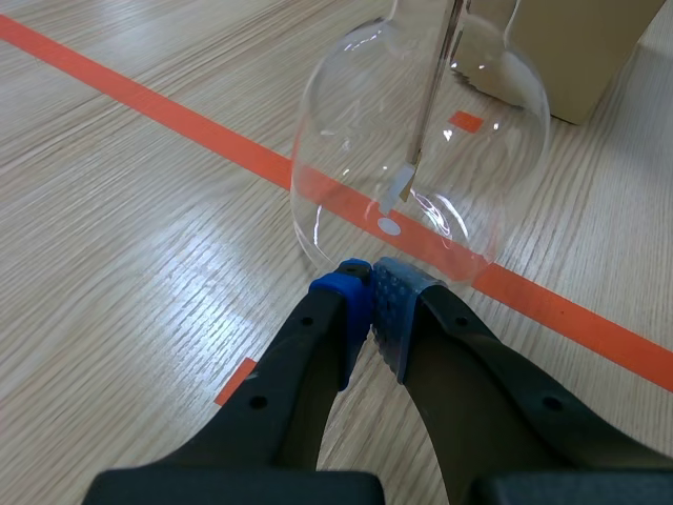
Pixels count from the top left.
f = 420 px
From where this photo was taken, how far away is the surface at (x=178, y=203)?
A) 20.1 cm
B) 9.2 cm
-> A
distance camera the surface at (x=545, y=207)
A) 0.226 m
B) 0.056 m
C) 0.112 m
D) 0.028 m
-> A
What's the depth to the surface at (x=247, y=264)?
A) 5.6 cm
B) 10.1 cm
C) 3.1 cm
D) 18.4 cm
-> D
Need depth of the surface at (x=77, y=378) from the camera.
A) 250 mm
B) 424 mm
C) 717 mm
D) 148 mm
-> D
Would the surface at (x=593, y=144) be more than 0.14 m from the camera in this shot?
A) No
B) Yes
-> B
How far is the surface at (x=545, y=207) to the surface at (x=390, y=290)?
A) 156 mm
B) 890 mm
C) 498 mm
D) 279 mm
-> A
